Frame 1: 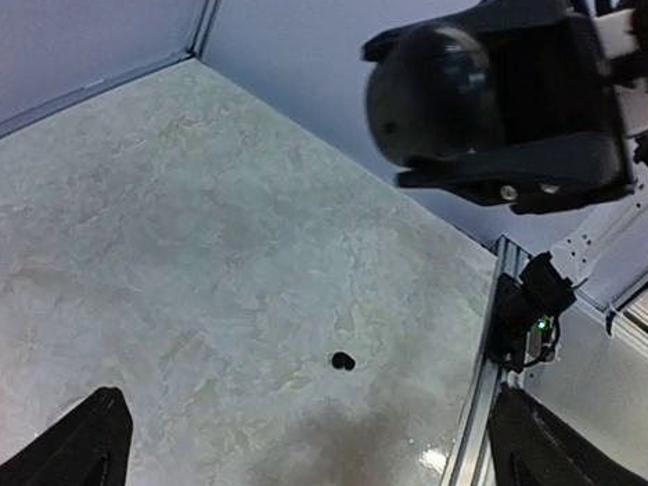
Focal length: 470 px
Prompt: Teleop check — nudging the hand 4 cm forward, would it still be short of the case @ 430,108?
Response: Yes

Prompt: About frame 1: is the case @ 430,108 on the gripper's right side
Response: Yes

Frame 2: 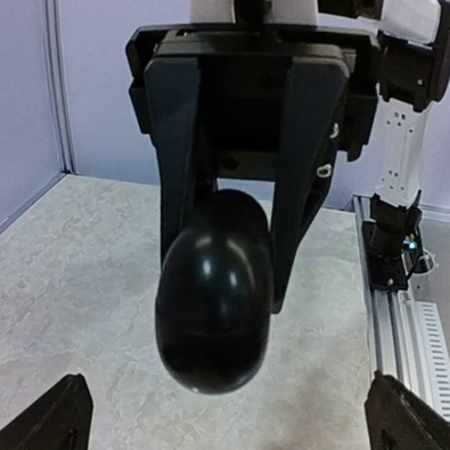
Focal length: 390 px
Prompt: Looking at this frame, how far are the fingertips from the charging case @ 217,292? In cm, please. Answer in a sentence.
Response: I'd put it at 4.1 cm.

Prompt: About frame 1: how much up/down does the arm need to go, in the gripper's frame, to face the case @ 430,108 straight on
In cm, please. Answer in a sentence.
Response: Offset is 4.9 cm up.

